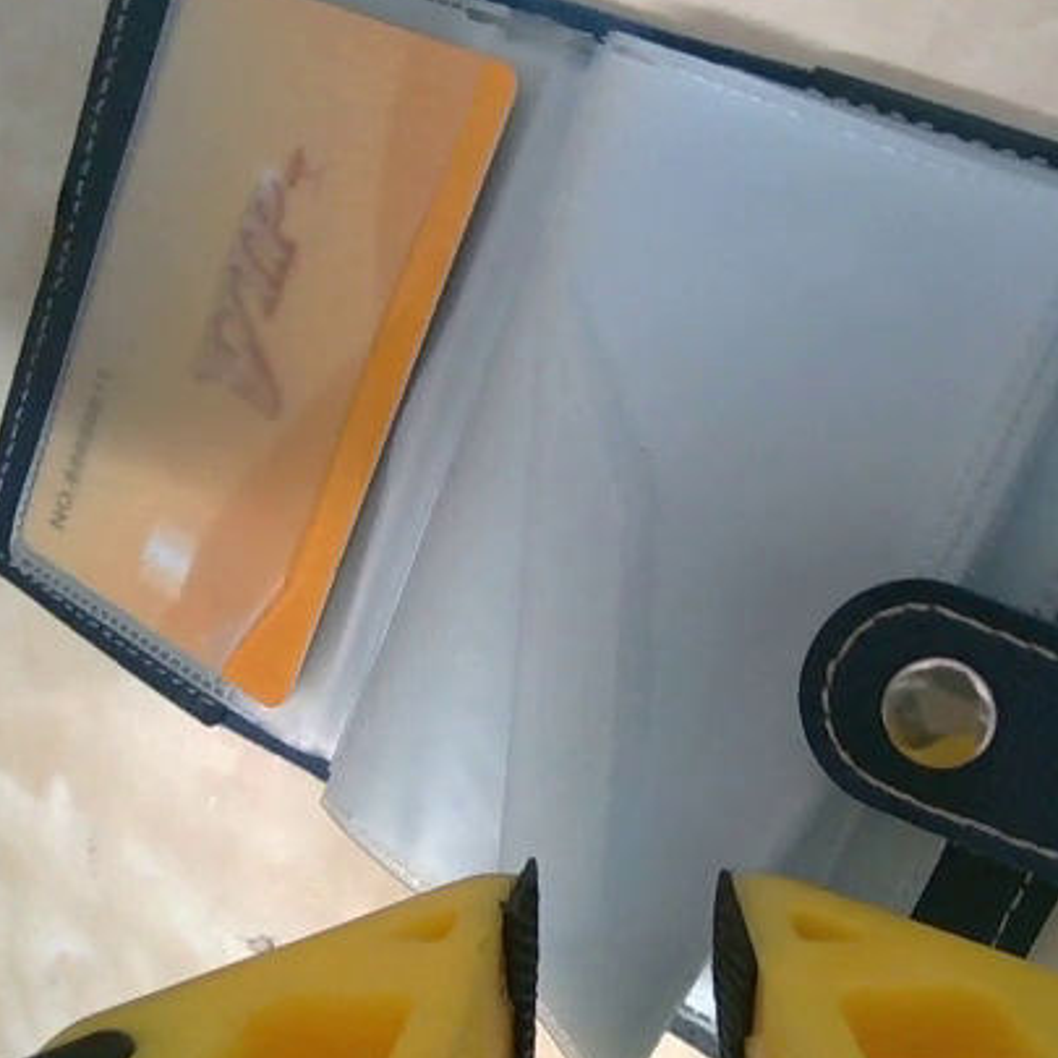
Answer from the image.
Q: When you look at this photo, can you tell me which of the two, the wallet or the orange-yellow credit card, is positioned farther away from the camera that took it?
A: The orange-yellow credit card sits farther back.
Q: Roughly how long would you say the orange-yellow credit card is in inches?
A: Looks like 3.4 inches.
